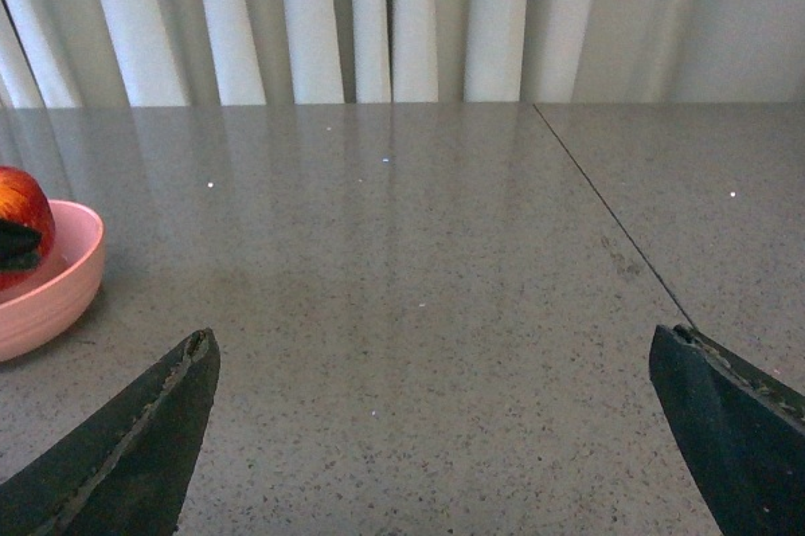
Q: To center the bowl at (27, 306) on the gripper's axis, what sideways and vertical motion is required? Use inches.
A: left: 7.8 inches / down: 4.6 inches
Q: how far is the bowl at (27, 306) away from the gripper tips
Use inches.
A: approx. 10.9 inches
